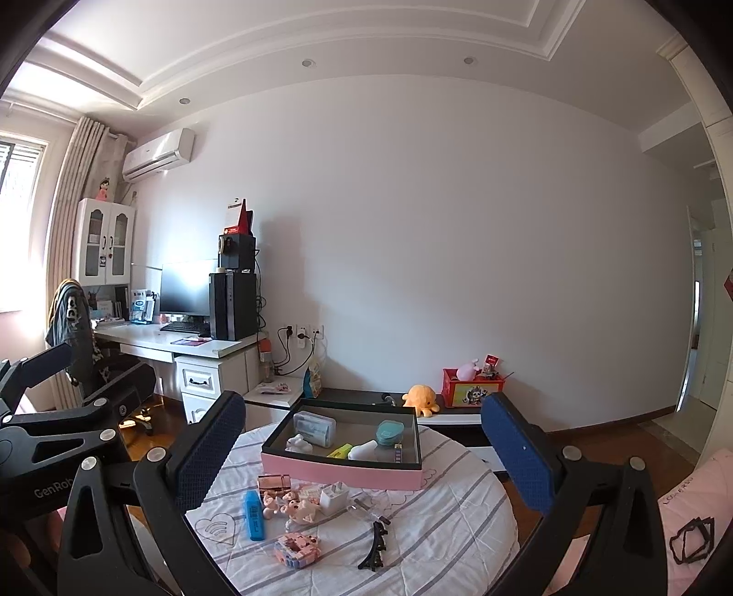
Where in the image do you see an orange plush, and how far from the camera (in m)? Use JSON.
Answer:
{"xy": [420, 398], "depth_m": 1.357}

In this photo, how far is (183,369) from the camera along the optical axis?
4.009 ft

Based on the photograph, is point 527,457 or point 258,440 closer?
point 527,457

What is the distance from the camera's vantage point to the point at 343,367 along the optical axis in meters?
1.682

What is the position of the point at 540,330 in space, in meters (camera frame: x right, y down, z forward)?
(1.137, 0.105, 1.531)

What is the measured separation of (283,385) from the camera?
150.6cm

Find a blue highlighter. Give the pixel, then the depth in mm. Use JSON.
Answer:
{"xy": [254, 515], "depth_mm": 312}

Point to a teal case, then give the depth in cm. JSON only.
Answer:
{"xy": [391, 432], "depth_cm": 55.3}

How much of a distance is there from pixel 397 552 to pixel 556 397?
1831mm

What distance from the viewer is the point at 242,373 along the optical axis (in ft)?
4.602

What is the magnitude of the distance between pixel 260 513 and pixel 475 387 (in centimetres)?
132.4

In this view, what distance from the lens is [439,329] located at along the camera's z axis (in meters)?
1.603

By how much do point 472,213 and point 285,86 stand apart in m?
1.694

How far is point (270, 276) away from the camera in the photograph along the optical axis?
169.5 cm

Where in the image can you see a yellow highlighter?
[340, 452]

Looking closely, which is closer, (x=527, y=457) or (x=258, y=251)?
(x=527, y=457)

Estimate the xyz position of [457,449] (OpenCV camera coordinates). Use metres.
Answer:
(0.205, 0.287, 0.528)

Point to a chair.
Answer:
(87, 349)

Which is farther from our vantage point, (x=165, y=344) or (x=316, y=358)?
(x=316, y=358)

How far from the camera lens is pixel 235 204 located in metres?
1.436

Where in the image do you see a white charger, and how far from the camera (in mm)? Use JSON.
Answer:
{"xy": [333, 498], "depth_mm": 341}

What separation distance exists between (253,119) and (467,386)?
2318mm

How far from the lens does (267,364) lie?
1.619 metres
